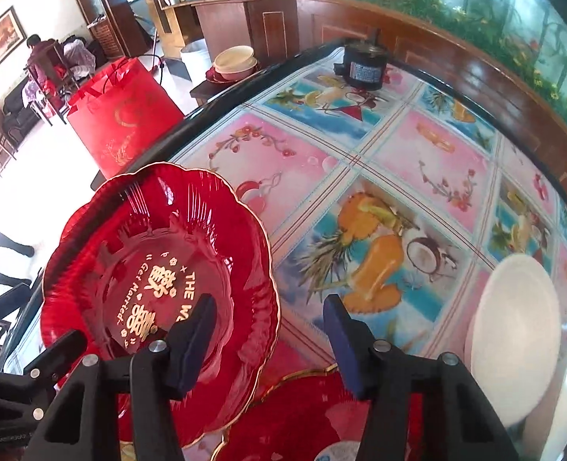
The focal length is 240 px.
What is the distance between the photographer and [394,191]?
0.674ft

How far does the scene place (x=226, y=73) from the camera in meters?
0.702

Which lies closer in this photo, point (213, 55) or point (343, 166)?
point (343, 166)

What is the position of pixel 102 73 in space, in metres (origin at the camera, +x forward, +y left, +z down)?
(0.409, 0.471, -0.424)

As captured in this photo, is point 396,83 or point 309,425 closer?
point 309,425

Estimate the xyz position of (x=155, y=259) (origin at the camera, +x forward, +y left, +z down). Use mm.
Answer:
(188, 110, 25)

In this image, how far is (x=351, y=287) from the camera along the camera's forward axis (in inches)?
6.73

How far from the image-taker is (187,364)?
70 millimetres

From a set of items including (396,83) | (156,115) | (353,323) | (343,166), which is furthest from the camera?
(156,115)

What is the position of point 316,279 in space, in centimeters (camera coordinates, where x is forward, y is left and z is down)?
(17.5, -2.4, 3.6)

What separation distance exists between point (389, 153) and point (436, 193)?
6.2 centimetres

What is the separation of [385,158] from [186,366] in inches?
9.32

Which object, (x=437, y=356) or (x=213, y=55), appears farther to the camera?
(x=213, y=55)

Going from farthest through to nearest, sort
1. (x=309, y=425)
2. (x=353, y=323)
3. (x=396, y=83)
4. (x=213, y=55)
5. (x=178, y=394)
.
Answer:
(x=213, y=55) → (x=396, y=83) → (x=309, y=425) → (x=353, y=323) → (x=178, y=394)

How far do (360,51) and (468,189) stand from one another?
21.4cm

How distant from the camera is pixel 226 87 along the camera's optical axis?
2.328ft

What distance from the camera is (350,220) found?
19.4 cm

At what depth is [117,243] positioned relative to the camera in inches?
6.97

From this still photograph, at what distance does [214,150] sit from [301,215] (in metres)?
0.118

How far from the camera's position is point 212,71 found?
0.716 m

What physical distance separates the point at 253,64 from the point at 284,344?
854 mm

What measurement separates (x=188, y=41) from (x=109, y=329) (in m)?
2.007

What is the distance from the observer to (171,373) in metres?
0.063
